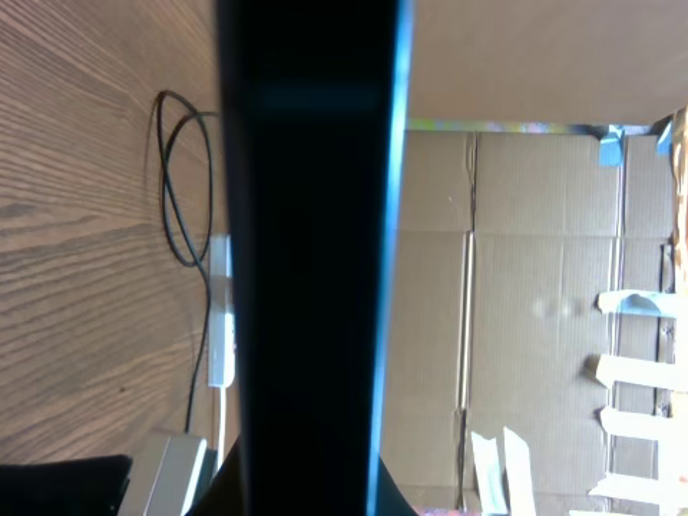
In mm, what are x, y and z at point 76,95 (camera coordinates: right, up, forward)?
(-179, 109, 299)

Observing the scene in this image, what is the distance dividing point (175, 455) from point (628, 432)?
3.627 feet

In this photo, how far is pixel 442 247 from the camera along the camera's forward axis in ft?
3.31

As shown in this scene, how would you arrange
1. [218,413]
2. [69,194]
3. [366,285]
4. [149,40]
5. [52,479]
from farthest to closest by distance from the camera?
[218,413] → [149,40] → [69,194] → [52,479] → [366,285]

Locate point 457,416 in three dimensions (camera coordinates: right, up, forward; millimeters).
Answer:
(245, -343, 1023)

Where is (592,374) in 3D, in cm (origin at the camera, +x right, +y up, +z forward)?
(52.0, -24.6, 100.9)

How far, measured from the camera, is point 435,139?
1003 mm

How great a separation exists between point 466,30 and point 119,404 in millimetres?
575

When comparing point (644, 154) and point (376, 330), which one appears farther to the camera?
point (644, 154)

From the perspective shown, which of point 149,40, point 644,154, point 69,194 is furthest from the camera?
point 644,154

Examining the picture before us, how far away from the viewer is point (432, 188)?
3.300ft

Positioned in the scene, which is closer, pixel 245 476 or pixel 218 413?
pixel 245 476

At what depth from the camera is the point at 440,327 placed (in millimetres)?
1017

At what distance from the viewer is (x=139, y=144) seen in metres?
0.39

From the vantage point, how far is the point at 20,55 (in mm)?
245

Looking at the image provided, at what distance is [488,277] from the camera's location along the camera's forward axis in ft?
3.31

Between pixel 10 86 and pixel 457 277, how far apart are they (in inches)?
35.03

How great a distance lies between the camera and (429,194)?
3.303 ft

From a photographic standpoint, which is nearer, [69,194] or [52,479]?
[52,479]

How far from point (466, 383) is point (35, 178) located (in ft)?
3.06

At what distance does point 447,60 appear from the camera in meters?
0.69

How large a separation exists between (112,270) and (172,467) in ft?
0.74

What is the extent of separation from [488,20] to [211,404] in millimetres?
605
